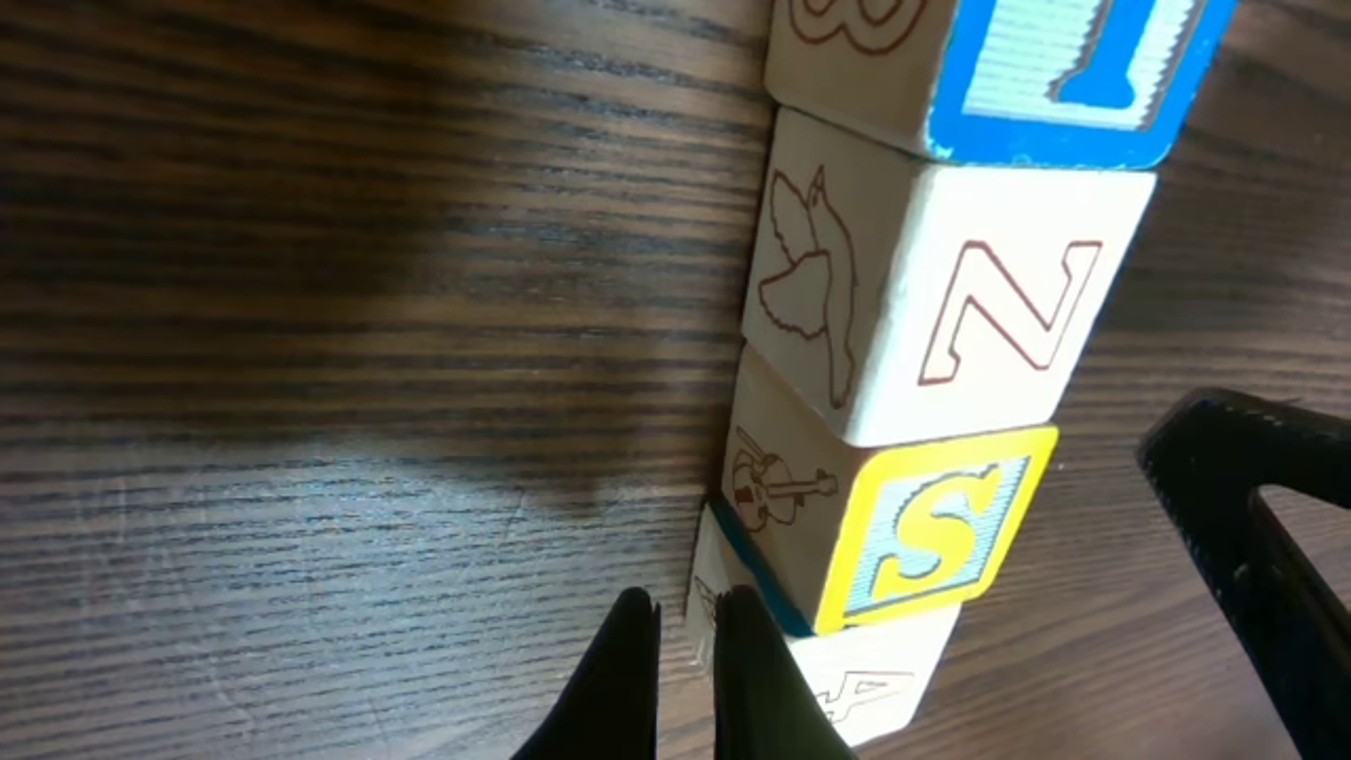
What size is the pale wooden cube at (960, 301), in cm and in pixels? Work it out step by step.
Actual span: about 4.0 cm
Edge pixels: (751, 265), (1092, 325)
Span in pixels = sqrt((1092 - 751)^2 + (325 - 265)^2) = 346 px
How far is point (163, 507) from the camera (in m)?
0.081
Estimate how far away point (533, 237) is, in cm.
8.0
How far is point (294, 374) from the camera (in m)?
0.079
